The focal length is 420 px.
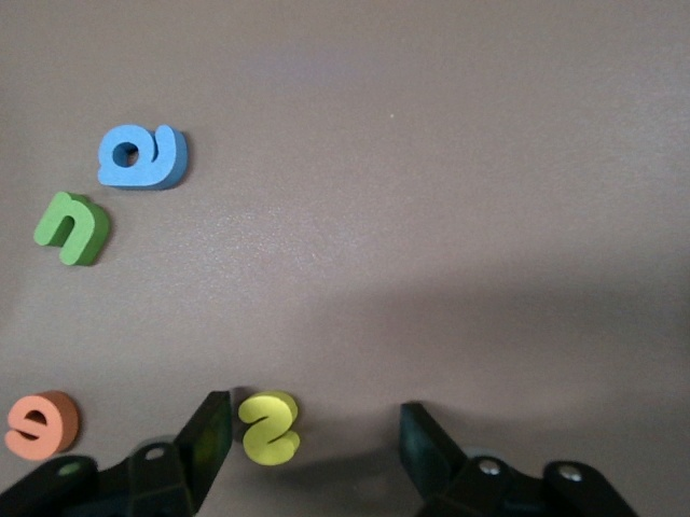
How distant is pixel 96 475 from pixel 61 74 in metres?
0.160

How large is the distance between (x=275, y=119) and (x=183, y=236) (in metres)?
0.058

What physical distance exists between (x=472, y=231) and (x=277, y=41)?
4.07 inches

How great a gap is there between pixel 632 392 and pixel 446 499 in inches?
3.37

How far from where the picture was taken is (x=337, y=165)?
0.506ft

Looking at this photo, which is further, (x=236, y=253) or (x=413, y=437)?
(x=236, y=253)

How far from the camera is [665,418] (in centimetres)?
13.4

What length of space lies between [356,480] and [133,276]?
11.7 centimetres

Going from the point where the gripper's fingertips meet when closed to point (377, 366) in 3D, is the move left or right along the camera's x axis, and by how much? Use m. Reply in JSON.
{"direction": "right", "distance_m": 0.022}

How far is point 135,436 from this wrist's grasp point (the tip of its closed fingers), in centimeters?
7.5

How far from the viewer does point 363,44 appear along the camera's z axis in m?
0.154

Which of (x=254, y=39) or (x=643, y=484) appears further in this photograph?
(x=254, y=39)

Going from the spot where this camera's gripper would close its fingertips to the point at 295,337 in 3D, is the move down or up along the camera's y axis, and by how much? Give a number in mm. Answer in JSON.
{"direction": "up", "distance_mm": 31}

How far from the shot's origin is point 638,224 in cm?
13.7

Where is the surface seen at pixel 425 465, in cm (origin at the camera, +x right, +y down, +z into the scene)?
(2.2, 5.9, 11.9)

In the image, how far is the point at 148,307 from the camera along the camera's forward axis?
0.166m

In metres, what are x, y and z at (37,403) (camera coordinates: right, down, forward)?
(-0.123, 0.057, 0.164)

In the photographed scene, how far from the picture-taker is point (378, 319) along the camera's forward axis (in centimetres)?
15.0

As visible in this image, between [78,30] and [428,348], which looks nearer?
[428,348]

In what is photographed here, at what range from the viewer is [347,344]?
152mm

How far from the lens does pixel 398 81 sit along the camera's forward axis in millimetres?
152

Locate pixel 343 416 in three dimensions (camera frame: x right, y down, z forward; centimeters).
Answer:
(-0.2, 5.7, 15.2)

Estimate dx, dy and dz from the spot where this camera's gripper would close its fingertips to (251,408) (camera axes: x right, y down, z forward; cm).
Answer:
(-2.4, -0.6, -1.3)

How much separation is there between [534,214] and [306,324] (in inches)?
3.51

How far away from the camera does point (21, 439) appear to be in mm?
166
